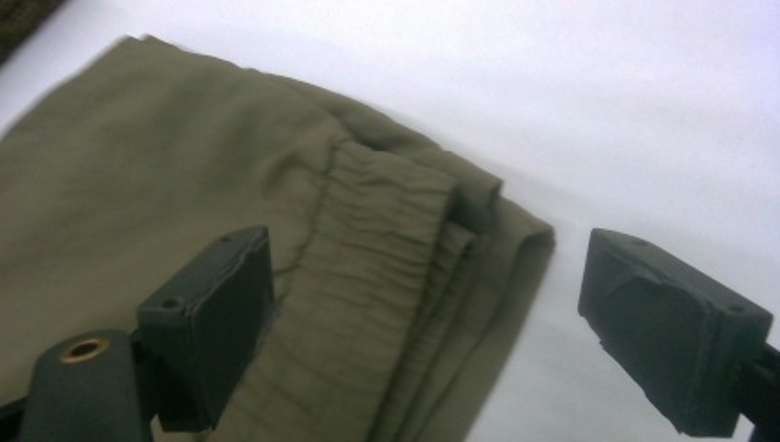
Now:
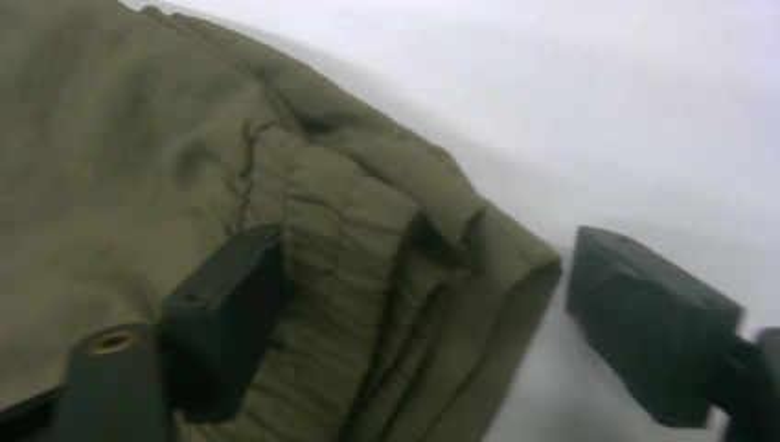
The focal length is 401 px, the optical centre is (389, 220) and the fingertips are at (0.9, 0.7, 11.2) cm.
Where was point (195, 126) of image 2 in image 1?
[289, 144]
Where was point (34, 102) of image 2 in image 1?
[161, 135]
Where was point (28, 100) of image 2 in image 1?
[157, 134]
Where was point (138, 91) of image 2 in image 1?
[246, 123]
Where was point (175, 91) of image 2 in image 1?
[275, 121]
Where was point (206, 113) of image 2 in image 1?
[299, 134]
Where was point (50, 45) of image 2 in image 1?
[179, 94]
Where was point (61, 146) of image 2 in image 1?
[178, 166]
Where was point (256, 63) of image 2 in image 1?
[332, 105]
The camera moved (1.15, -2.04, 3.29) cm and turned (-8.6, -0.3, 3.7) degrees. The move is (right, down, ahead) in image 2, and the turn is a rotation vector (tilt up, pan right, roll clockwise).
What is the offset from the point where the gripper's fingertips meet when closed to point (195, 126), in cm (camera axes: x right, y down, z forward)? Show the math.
Match in image 1: (289, 144)
Lens distortion: small
Corrected for the turn = (289, 144) rotated by (8.6, 0.3, -3.7) degrees = (280, 86)
Disparity in x = 280 − 195 = 85 px
Pixels from centre = 280 − 389 = -109 px
Depth = (focal length × move right − pixels from centre × move ahead) / disparity = (401 × 1.15 − (-109) × 3.29) / 85 = (461.15 − (-358.61)) / 85 = 819.76 / 85 = 9.6 cm
Right of the camera = (x − centre x) × depth / focal length = (195 − 389) × 9.6 / 401 = -4.6 cm
Down from the camera = (y − centre y) × depth / focal length = (126 − 220) × 9.6 / 401 = -2.3 cm
Offset = (right, down, depth) − fingertips = (-4.6, -2.3, 9.6) − (0.9, 0.7, 11.2) = (-5.5, -3.0, -1.6) cm
Between the fingers? no
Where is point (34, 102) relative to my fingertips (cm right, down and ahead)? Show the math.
Match in image 1: (161, 135)
Lens distortion: small
Corrected for the turn = (161, 135) rotated by (8.6, 0.3, -3.7) degrees = (147, 86)
Disparity in x = 147 − 34 = 113 px
Pixels from centre = 147 − 389 = -242 px
Depth = (focal length × move right − pixels from centre × move ahead) / disparity = (401 × 1.15 − (-242) × 3.29) / 113 = (461.15 − (-796.18)) / 113 = 1257.33 / 113 = 11.1 cm
Right of the camera = (x − centre x) × depth / focal length = (34 − 389) × 11.1 / 401 = -9.8 cm
Down from the camera = (y − centre y) × depth / focal length = (102 − 220) × 11.1 / 401 = -3.3 cm
Offset = (right, down, depth) − fingertips = (-9.8, -3.3, 11.1) − (0.9, 0.7, 11.2) = (-10.7, -4.0, -0.1) cm
Between the fingers? no
